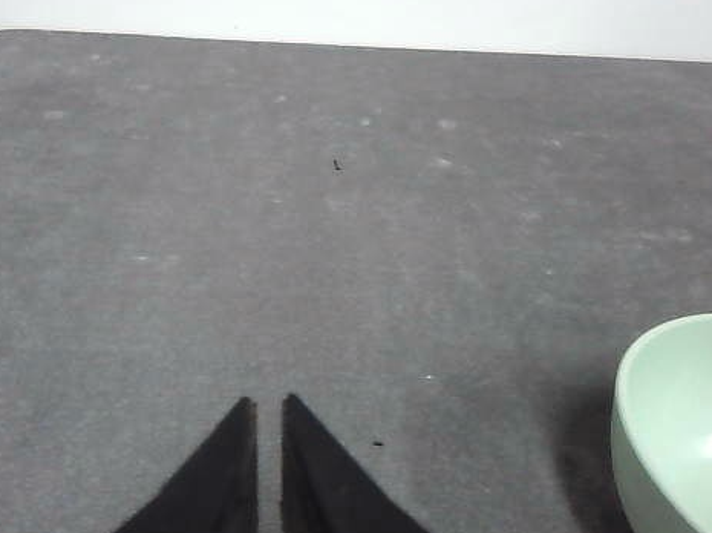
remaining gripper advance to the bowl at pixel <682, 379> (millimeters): 117
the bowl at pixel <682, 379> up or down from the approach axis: down
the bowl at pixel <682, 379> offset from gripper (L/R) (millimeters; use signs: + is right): 149
